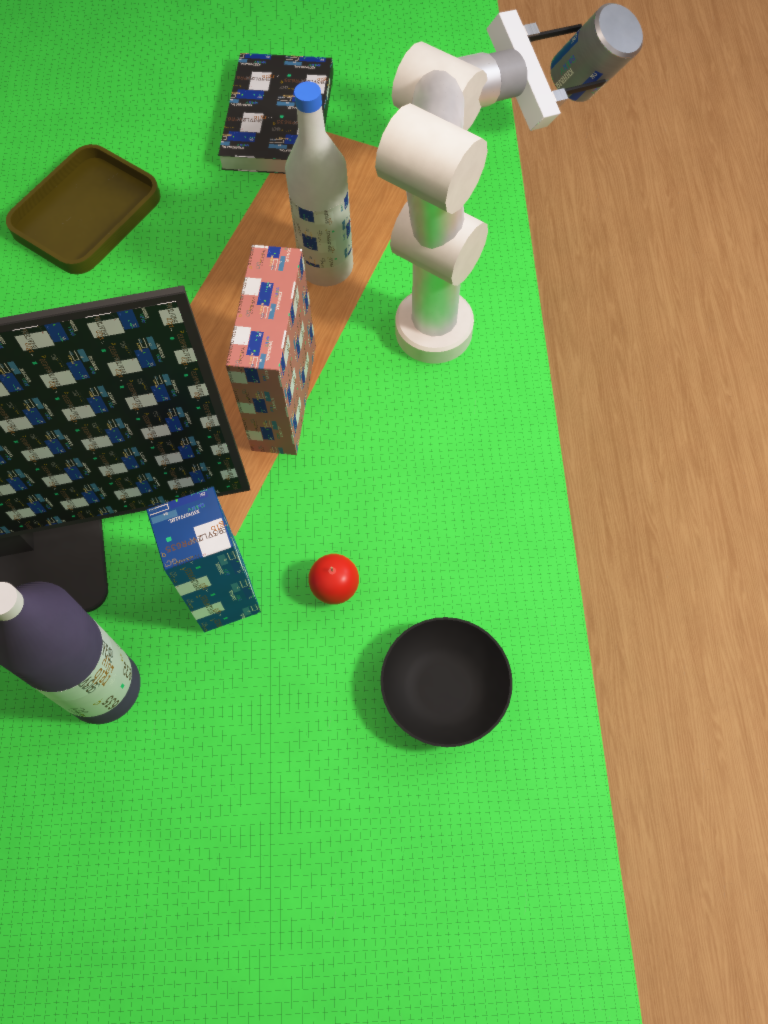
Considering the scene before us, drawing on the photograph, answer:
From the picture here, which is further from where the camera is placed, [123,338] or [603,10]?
[603,10]

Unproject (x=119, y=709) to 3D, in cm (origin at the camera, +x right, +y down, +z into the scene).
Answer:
(-29.6, 22.1, 106.6)

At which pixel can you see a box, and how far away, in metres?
[203,559], 0.946 metres

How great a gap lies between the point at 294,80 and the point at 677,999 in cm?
166.7

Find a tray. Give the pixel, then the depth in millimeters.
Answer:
(83, 208), 1390 millimeters

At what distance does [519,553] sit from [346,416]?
28.9cm

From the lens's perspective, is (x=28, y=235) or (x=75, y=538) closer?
(x=75, y=538)

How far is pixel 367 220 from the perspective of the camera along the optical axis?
137.6 cm

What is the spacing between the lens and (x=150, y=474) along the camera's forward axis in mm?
1032

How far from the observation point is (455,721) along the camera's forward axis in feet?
3.524

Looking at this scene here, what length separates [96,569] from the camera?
1.150 metres

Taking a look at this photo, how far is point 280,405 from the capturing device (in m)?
1.108

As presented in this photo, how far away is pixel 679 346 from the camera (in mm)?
2235

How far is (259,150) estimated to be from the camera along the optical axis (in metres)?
1.396

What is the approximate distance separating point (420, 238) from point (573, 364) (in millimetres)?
1209

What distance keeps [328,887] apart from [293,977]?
0.302 ft

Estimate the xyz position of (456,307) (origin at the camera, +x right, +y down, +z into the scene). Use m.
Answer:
(0.093, -0.262, 1.219)

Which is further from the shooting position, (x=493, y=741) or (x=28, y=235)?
(x=28, y=235)

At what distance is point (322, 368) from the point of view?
127.4cm
